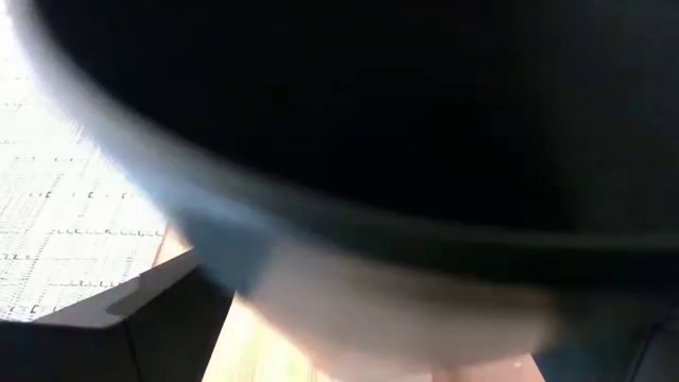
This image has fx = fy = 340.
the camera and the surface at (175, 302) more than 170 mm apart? nope
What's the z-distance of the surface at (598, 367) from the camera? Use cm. Roughly 6.9 cm from the viewpoint.
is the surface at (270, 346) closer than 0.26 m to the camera yep
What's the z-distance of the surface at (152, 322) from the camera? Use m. It's about 0.064 m away.
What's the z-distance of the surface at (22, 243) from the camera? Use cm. Maybe 15.3 cm.
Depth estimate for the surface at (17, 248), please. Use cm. The surface at (17, 248) sits about 15.2 cm away.
